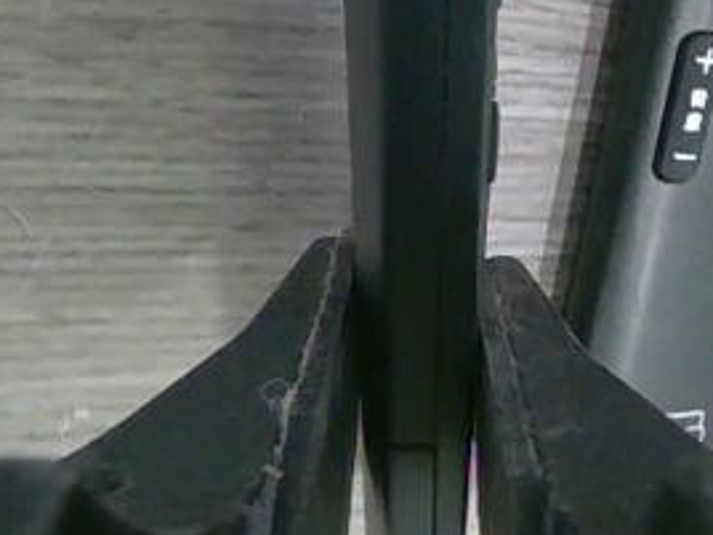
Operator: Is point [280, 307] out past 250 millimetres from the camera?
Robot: no
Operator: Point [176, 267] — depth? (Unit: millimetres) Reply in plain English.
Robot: Relative to the camera, point [176, 267] sits at a depth of 159 millimetres.
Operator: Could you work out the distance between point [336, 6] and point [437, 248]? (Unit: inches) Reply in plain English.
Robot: In the real scene, point [336, 6] and point [437, 248] are separated by 2.2 inches, point to point.
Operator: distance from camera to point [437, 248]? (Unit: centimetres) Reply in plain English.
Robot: Point [437, 248] has a depth from the camera of 10.5 centimetres.
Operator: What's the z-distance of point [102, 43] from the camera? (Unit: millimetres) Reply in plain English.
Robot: Point [102, 43] is at a depth of 142 millimetres.
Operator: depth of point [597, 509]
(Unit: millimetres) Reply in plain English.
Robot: The camera sees point [597, 509] at a depth of 71 millimetres.
